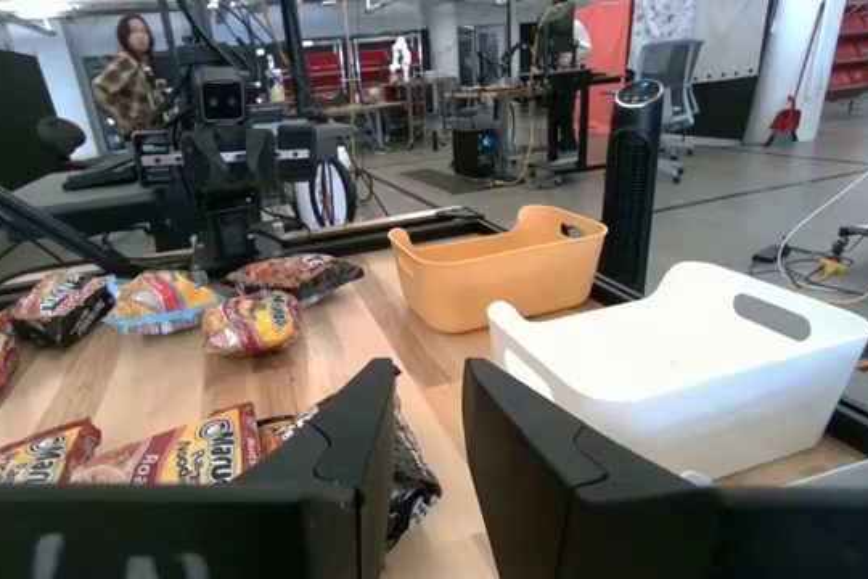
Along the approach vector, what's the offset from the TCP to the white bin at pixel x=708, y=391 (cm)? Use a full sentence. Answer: The fingertips would draw even with the white bin at pixel x=708, y=391 after a forward move of 14.6 cm.
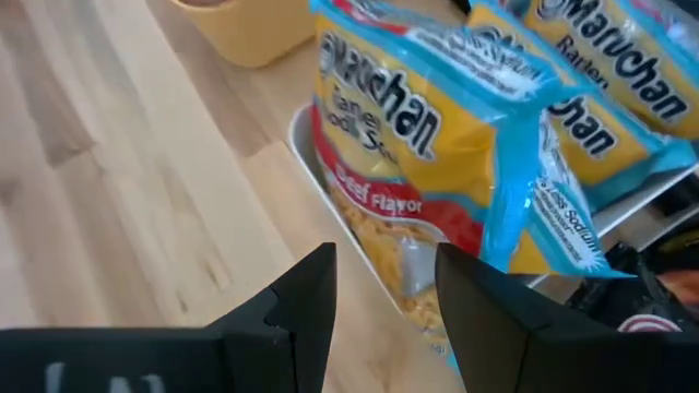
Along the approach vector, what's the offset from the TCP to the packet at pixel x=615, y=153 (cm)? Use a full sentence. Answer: The fingertips would draw even with the packet at pixel x=615, y=153 after a forward move of 6.0 cm.
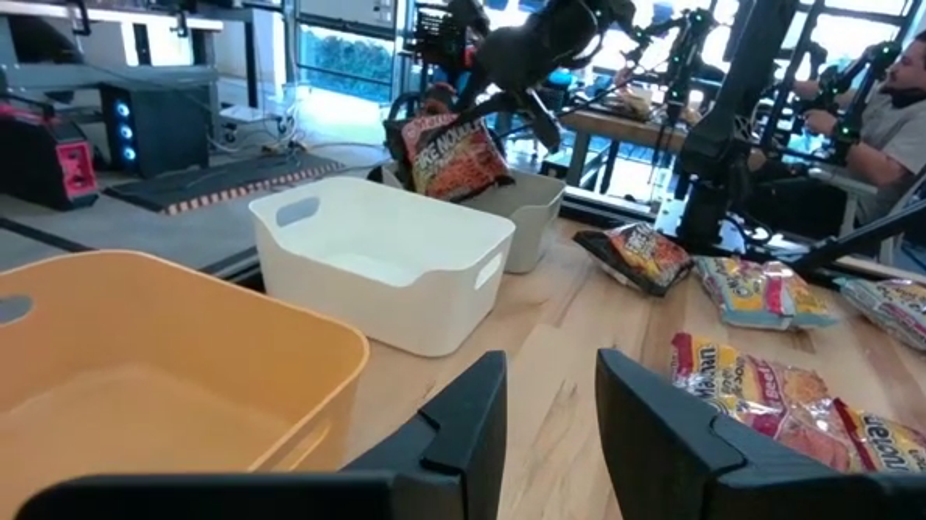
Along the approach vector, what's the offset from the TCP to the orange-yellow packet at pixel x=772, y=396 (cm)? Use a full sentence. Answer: The fingertips would draw even with the orange-yellow packet at pixel x=772, y=396 after a forward move of 21.3 cm.
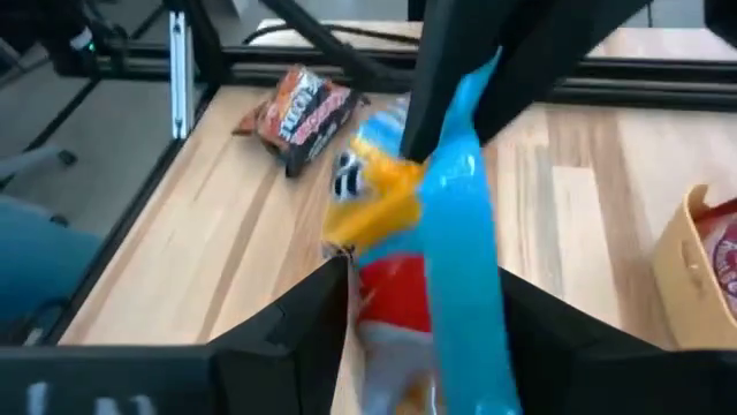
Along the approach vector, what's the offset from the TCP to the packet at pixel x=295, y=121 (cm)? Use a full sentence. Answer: The fingertips would draw even with the packet at pixel x=295, y=121 after a forward move of 33.5 cm.
